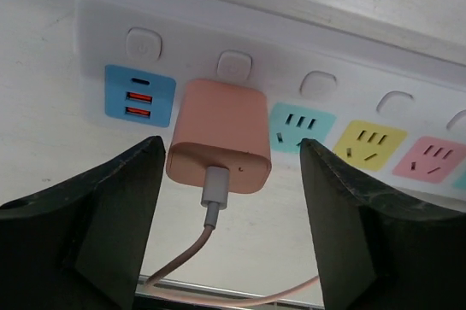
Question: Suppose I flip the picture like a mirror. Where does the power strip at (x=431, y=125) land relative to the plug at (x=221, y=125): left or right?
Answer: left

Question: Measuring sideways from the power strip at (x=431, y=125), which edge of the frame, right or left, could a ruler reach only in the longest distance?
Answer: left

